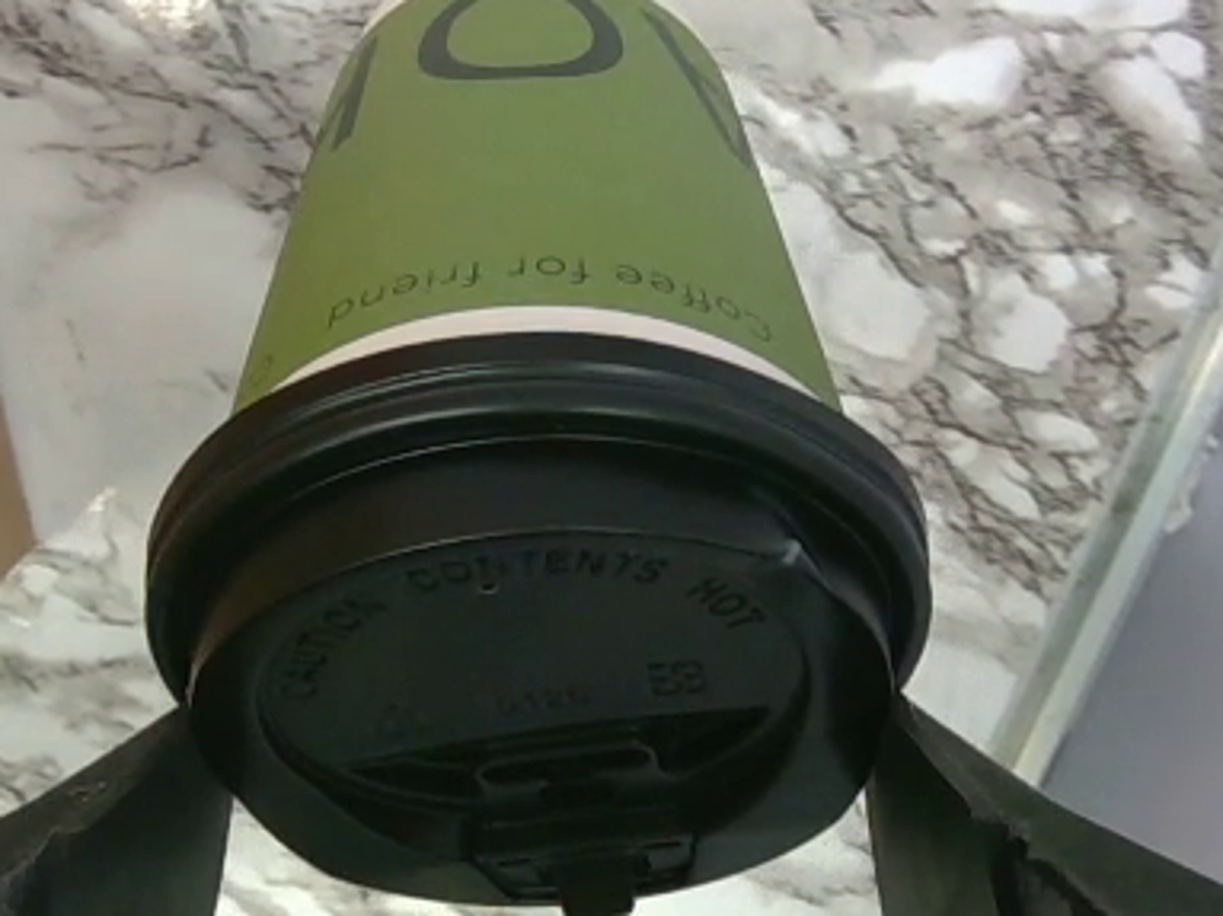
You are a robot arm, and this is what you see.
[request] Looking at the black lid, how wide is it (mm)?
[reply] 81
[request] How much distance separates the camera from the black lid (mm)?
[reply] 120
